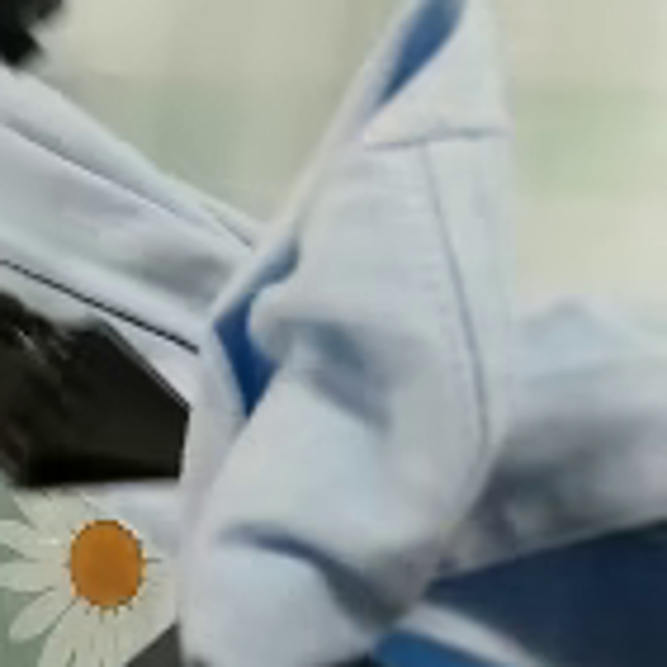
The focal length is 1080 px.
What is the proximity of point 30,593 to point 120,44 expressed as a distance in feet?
0.83

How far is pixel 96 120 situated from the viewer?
49.0cm

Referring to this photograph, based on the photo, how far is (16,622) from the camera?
0.49 meters

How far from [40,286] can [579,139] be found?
0.24 m

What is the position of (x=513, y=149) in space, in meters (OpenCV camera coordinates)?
(0.068, -0.070, 0.431)

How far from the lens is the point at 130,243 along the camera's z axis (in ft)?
1.57

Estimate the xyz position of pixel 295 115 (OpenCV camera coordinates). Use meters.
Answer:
(-0.016, -0.090, 0.461)

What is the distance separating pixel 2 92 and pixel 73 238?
7.8 cm

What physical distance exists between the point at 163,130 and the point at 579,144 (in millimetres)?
176

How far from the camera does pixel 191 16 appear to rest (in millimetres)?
478

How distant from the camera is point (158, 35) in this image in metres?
0.48

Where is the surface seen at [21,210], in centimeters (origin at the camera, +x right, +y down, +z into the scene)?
(-14.4, -5.7, 49.7)

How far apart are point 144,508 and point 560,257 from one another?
0.20 metres

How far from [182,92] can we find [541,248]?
17.0 cm

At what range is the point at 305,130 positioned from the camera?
46.0cm

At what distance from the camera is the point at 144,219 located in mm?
477

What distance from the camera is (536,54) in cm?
43.1

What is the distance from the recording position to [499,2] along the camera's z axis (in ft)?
1.44
